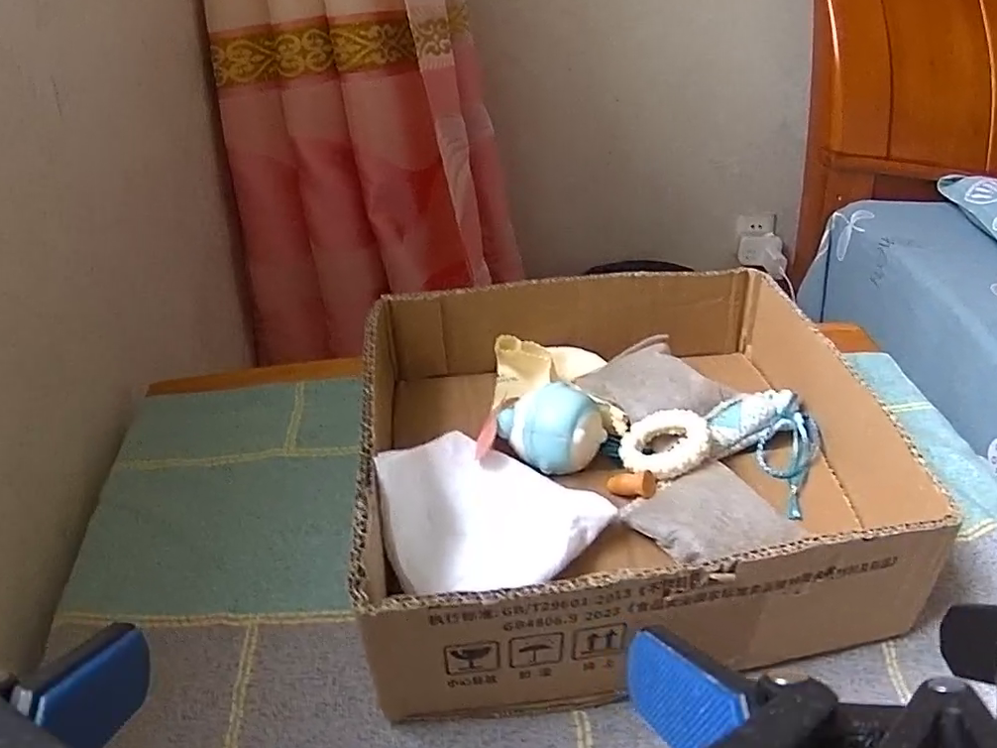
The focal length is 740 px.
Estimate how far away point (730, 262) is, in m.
1.298
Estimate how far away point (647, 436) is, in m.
0.372
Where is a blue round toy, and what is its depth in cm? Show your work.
Pixel: (547, 426)
Edges: (527, 393), (586, 465)
Span in the image = √((586 - 527)² + (465 - 393)²) = 93 px
Actual span ≈ 4.7 cm
Distance from the camera = focal length × actual span / span in the image = 740 × 4.7 / 93 = 37.4 cm
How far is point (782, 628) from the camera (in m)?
0.266
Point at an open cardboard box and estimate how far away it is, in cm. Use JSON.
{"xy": [563, 625], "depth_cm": 25.8}
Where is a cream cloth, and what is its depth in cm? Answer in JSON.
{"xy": [527, 366], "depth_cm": 45.2}
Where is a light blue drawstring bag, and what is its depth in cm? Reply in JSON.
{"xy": [755, 421], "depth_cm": 36.8}
